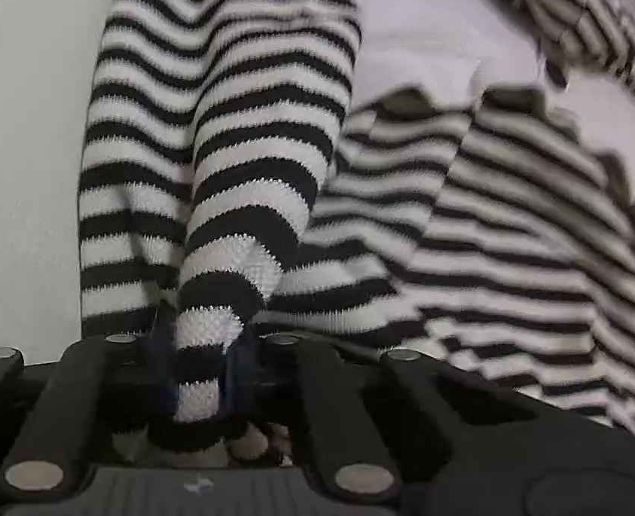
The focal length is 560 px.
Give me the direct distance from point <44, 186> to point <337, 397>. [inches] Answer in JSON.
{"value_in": 5.3}
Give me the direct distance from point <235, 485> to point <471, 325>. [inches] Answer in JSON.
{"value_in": 7.2}
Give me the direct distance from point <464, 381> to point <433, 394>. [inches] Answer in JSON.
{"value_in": 0.4}
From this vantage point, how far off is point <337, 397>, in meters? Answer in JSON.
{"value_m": 0.087}
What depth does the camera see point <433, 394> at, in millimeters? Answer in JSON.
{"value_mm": 87}
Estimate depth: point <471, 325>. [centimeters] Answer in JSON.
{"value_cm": 23.0}
